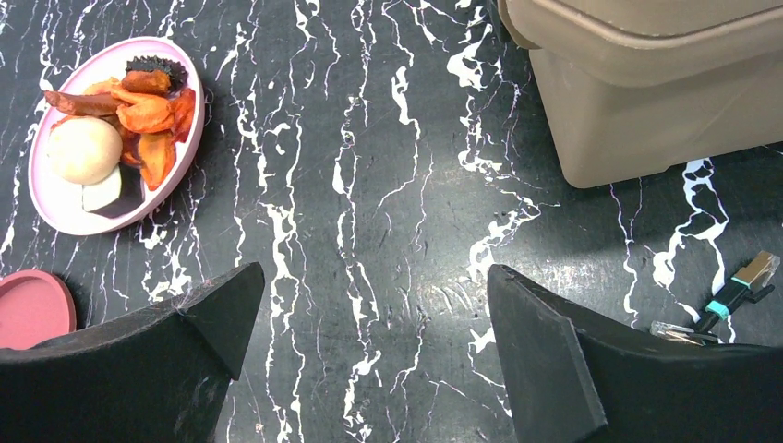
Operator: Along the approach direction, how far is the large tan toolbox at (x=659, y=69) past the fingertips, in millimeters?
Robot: The large tan toolbox is 14 millimetres ahead.
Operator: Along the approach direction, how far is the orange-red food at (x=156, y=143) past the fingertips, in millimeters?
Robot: The orange-red food at (x=156, y=143) is 203 millimetres ahead.
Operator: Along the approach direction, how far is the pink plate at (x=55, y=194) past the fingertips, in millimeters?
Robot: The pink plate at (x=55, y=194) is 183 millimetres ahead.
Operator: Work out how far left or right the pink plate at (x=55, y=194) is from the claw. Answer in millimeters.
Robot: Maybe 306 millimetres to the left.
